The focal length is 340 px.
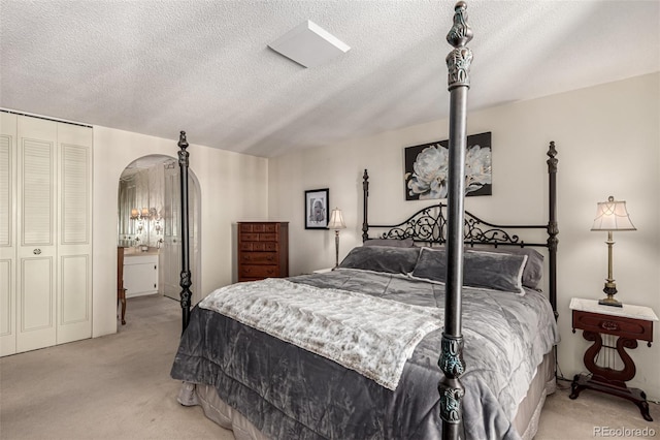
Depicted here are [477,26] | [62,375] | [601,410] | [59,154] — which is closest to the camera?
[477,26]

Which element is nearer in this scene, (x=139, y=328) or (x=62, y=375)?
(x=62, y=375)

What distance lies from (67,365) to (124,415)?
1328 mm

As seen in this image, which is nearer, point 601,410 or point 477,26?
point 477,26

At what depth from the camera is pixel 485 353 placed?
1.40 m

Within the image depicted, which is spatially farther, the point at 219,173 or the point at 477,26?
the point at 219,173

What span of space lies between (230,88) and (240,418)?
2447 mm

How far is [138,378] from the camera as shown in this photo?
2822mm

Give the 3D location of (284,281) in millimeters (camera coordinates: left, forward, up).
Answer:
(376, 2742, -502)

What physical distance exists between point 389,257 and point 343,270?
50cm

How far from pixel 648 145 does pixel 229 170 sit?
479 centimetres

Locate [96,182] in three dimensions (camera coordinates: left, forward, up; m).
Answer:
(2.72, 3.90, 0.44)

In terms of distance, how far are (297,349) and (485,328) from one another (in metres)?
0.93

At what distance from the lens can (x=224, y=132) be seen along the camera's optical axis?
4.17 metres

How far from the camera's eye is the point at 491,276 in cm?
262

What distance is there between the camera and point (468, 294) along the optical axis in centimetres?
235

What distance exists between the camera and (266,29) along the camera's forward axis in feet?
6.49

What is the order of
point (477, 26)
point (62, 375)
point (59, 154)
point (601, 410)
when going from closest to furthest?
point (477, 26), point (601, 410), point (62, 375), point (59, 154)

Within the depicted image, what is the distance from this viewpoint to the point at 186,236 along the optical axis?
8.58 feet

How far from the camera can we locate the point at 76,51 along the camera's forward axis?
2.20 metres

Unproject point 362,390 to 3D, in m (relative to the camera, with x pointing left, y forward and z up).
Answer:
(-0.14, 1.41, -0.72)

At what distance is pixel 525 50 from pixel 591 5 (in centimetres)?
44

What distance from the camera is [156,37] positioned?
6.74 feet
